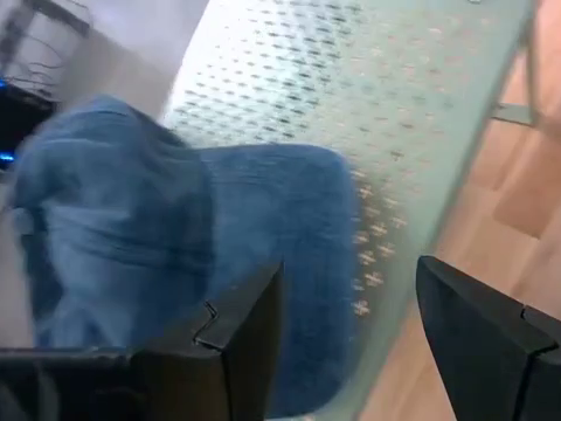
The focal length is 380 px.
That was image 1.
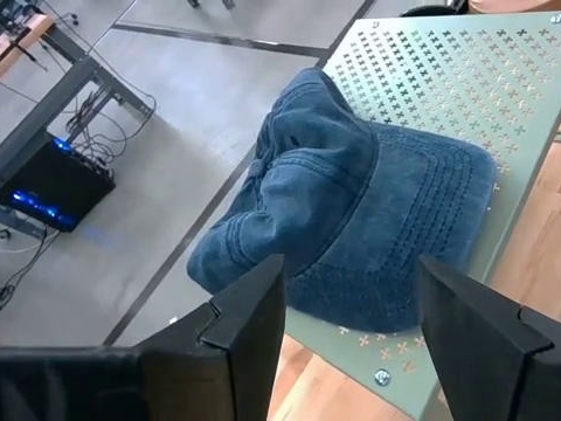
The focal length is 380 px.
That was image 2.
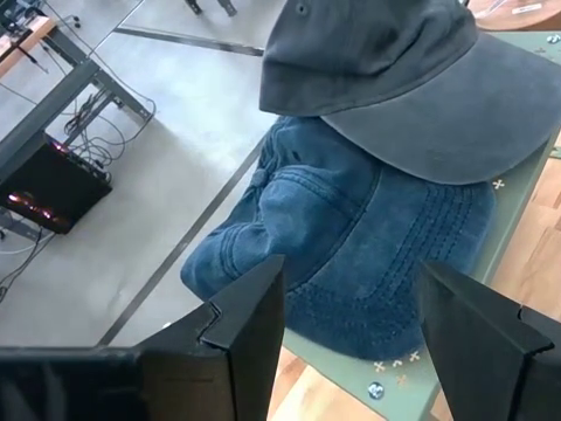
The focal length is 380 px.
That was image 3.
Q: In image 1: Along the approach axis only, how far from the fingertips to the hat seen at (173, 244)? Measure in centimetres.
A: 7.9
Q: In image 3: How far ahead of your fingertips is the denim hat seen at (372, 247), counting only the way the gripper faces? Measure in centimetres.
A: 11.1
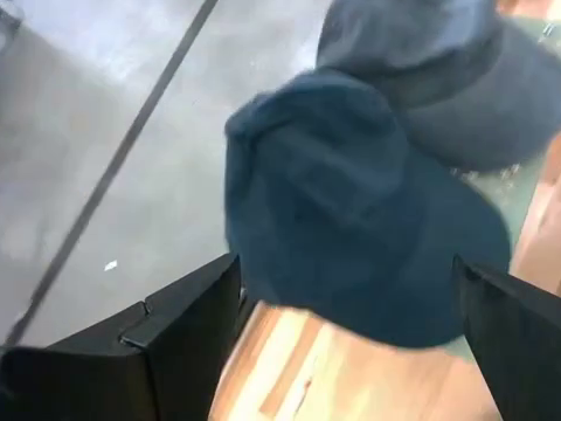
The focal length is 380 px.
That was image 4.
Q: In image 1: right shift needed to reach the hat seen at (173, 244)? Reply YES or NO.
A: NO.
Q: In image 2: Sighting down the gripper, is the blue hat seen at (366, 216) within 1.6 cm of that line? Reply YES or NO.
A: NO.
